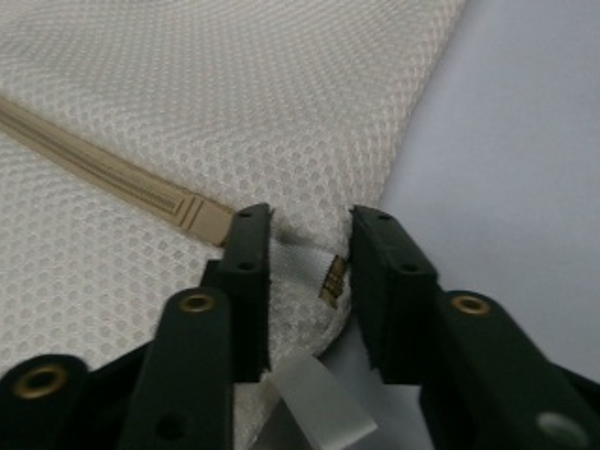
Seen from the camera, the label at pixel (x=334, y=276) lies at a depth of 10 cm.
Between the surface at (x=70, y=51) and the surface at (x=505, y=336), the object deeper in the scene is the surface at (x=70, y=51).
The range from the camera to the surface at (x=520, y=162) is 13 cm.
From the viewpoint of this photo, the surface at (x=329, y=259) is 10 cm away.
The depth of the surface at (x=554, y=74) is 14 cm.
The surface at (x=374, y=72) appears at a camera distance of 13 cm.
